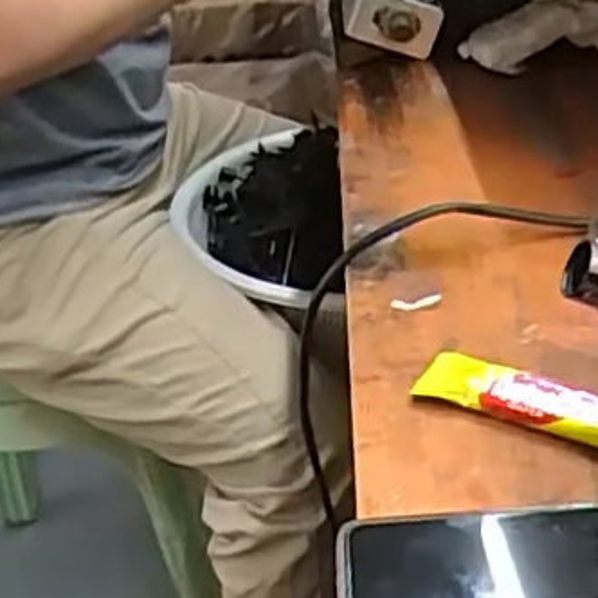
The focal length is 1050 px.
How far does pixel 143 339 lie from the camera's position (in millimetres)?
842

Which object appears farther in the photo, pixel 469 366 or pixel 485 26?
pixel 485 26

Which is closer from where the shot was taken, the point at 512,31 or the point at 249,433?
the point at 512,31

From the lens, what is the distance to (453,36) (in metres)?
0.752

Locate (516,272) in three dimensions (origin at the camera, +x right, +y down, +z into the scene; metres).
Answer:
(0.110, -0.013, 0.526)

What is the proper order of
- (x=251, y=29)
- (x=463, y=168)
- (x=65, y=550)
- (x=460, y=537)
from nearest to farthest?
1. (x=460, y=537)
2. (x=463, y=168)
3. (x=65, y=550)
4. (x=251, y=29)

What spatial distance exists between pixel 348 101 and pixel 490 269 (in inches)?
10.25

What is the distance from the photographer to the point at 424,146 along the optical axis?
25.97 inches

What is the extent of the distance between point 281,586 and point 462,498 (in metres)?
0.494

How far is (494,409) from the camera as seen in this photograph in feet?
1.421

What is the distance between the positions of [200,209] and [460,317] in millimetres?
622

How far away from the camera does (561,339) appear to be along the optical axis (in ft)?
1.556

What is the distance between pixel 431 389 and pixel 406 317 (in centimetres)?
7.1

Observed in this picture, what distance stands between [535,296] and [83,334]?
0.443 m

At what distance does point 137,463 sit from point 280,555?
0.778ft

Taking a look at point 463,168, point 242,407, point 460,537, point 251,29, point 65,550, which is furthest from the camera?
point 251,29

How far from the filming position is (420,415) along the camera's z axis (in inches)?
17.47

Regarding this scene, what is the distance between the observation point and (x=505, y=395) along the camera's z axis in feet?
1.425

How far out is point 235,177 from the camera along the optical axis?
108.9 centimetres

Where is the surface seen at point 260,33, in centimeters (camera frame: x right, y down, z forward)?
(-6.8, -46.9, 184.9)

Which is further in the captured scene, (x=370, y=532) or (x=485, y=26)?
(x=485, y=26)

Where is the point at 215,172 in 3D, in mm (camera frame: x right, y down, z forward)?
(-88, -135, 1118)

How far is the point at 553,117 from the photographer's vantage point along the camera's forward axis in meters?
0.777
